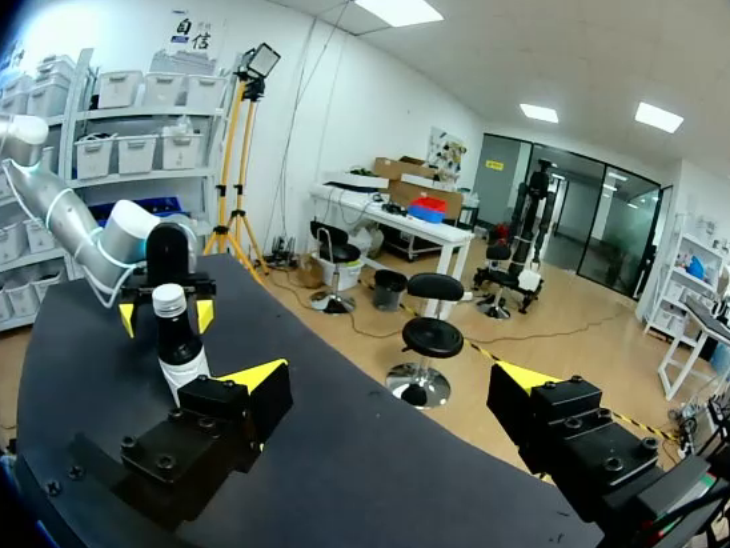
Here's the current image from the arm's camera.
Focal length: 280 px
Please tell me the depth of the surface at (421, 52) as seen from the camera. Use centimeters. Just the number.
247.3
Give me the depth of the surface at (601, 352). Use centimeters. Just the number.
184.0
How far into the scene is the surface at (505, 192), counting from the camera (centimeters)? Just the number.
482.7
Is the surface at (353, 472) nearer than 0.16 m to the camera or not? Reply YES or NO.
NO
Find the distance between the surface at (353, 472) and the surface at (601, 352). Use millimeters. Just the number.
2726
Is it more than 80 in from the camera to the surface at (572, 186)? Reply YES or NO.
YES
